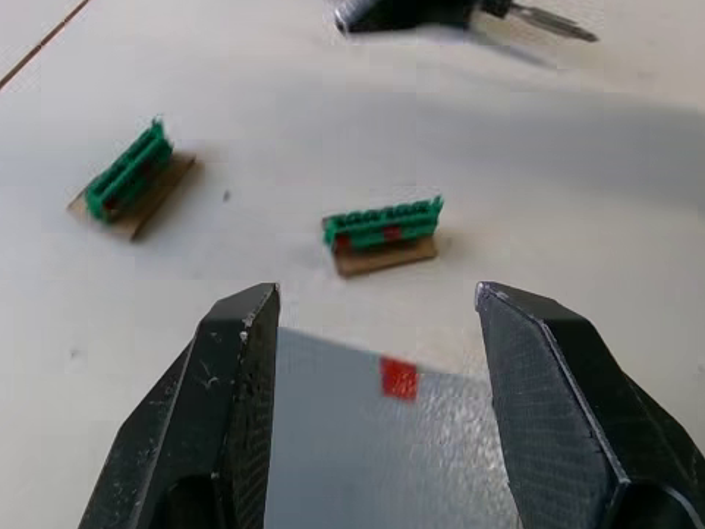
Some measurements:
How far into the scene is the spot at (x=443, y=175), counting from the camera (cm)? 27.1 cm.
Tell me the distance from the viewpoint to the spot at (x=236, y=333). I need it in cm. 7.4 cm.
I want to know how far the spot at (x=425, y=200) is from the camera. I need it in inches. 10.2 in.
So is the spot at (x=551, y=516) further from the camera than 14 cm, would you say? No.
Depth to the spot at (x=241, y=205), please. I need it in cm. 24.3 cm.
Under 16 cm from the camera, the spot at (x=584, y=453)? Yes.
